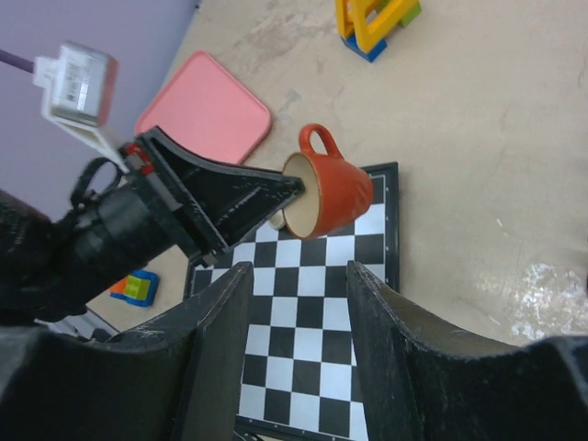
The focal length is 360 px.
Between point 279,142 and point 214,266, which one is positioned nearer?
point 214,266

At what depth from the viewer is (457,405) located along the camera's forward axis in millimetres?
52

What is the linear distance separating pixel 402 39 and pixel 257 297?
40.3 centimetres

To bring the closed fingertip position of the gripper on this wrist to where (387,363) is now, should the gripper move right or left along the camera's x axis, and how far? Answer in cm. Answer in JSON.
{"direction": "right", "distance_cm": 2.0}

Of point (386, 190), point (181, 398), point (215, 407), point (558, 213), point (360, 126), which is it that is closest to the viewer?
point (181, 398)

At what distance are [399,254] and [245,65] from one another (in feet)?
1.502

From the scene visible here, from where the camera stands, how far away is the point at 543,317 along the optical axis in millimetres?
330

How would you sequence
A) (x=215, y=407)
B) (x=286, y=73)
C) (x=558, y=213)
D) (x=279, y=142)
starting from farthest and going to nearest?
(x=286, y=73) > (x=279, y=142) > (x=558, y=213) > (x=215, y=407)

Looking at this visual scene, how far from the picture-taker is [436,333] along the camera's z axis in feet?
0.247

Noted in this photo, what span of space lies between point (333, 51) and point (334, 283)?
359 millimetres

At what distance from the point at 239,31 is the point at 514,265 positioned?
62.4cm

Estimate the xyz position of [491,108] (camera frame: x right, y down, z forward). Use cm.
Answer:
(21.7, -13.4, 40.8)

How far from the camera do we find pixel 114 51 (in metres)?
0.721

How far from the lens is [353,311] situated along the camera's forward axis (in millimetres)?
129

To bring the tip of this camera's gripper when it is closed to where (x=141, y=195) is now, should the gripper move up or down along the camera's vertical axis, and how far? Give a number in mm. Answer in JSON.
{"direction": "up", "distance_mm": 37}

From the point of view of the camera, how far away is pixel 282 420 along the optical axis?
0.404 metres

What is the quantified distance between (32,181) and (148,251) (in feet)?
1.877

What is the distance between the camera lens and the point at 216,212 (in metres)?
0.269

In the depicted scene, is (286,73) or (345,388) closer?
(345,388)

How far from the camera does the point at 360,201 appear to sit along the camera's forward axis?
272mm

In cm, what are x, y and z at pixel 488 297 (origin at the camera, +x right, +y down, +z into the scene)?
(18.6, 7.1, 35.7)

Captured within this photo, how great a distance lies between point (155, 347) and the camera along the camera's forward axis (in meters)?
0.060

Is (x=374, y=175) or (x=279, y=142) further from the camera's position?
(x=279, y=142)

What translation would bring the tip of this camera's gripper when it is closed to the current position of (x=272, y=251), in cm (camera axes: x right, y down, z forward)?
(-3.6, 1.5, 32.6)

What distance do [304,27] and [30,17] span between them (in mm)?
463

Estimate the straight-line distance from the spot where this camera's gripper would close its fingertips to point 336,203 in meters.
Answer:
0.112

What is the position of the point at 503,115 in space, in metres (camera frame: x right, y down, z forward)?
(0.226, -0.124, 0.400)
